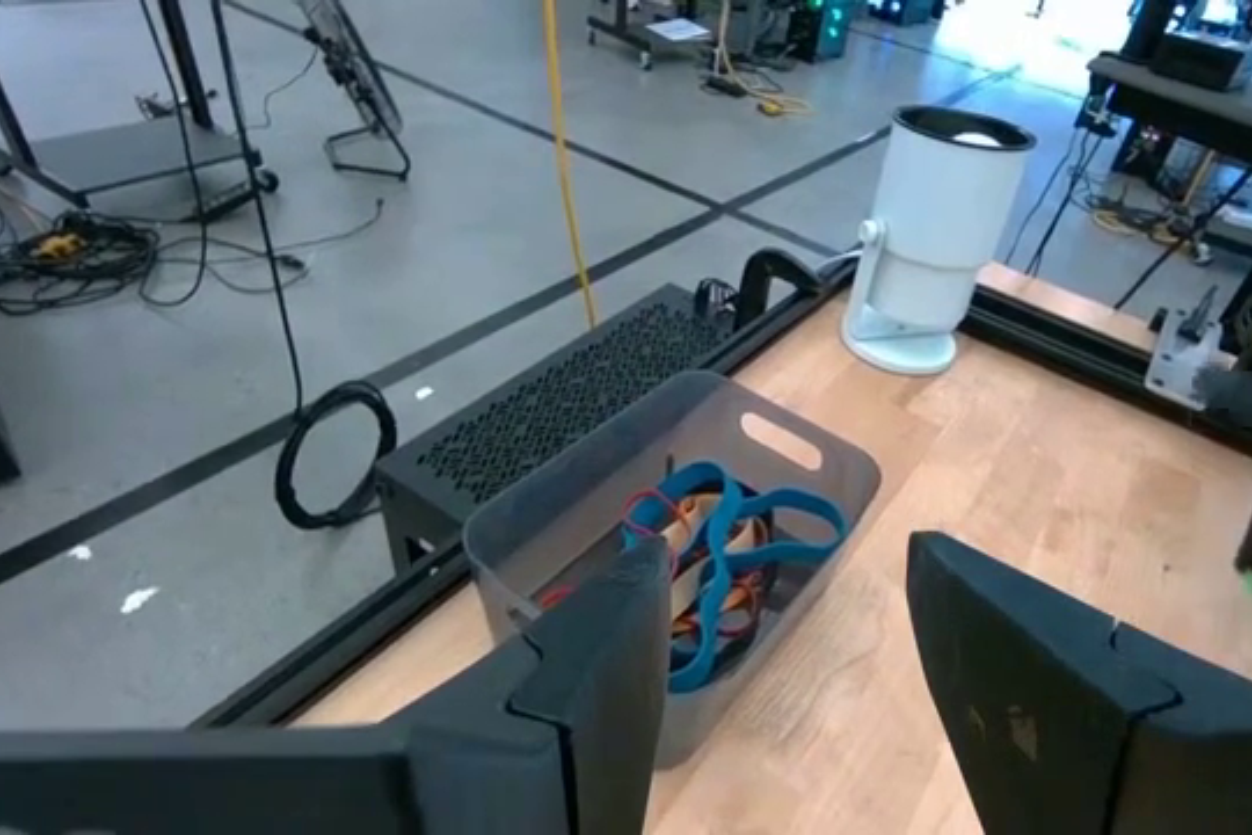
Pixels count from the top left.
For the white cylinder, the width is 9.7 centimetres.
